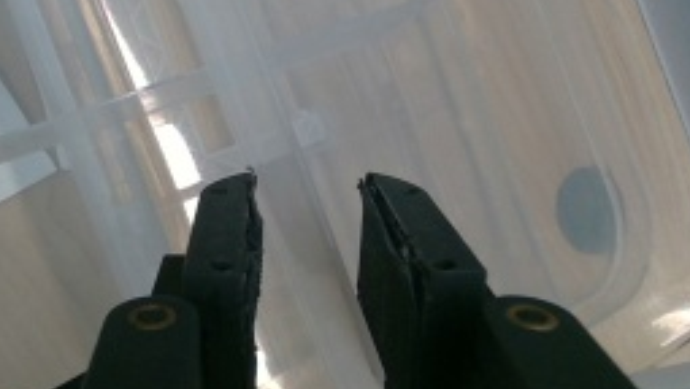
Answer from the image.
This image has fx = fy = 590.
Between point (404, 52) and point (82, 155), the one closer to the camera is point (82, 155).
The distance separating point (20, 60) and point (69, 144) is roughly 0.04 metres.
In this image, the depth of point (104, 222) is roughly 0.23 metres.
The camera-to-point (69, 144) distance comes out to 0.23 metres.
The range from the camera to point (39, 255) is 0.22 metres.
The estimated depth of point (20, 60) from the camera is 0.22 metres.
